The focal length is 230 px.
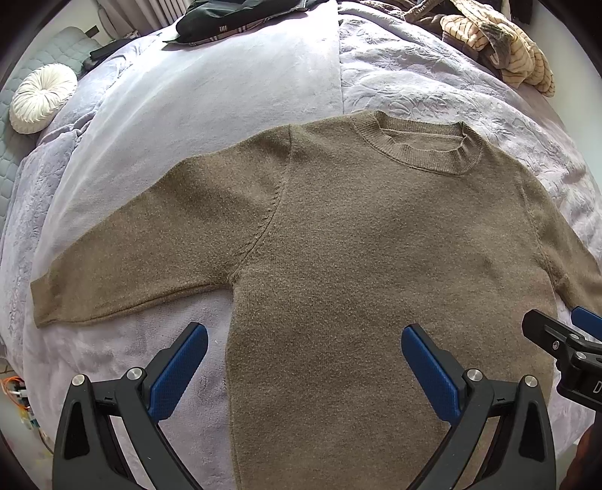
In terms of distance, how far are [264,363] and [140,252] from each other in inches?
5.89

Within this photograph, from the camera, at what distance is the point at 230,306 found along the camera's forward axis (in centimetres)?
18.4

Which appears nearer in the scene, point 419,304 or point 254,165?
point 419,304

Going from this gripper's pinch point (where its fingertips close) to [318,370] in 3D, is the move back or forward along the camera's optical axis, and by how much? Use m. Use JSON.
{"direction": "forward", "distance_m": 0.031}

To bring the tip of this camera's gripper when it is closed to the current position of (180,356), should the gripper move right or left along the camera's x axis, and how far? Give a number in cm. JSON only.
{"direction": "left", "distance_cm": 5.1}

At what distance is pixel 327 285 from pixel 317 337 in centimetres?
4.1

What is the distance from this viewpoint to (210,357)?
0.173m

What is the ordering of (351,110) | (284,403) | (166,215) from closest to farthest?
1. (284,403)
2. (166,215)
3. (351,110)

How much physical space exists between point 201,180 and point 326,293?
0.150m

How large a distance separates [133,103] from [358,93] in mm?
390

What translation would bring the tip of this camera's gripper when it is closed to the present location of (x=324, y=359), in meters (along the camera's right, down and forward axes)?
(0.018, 0.044, 0.034)

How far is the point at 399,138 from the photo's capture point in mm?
221

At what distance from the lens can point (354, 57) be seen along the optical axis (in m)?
0.277

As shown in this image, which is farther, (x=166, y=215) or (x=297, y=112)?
(x=297, y=112)

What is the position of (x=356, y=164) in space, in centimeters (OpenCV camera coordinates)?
(5.4, -8.9, 21.2)

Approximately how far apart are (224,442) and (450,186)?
330 mm

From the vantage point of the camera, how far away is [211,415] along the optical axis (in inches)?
6.28

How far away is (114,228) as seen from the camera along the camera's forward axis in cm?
18.4

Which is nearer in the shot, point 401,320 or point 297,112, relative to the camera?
point 401,320

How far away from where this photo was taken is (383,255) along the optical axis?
0.184 meters

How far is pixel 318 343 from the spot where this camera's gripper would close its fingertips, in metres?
0.051

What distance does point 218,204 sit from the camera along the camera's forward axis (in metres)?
0.196

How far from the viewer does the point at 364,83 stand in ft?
0.809

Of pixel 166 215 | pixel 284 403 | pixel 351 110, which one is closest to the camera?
pixel 284 403

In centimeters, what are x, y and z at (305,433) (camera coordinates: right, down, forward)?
(0.3, 13.7, 14.2)

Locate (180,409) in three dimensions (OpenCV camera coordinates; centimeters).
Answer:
(-11.4, 14.4, 16.2)

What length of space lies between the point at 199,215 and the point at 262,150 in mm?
93
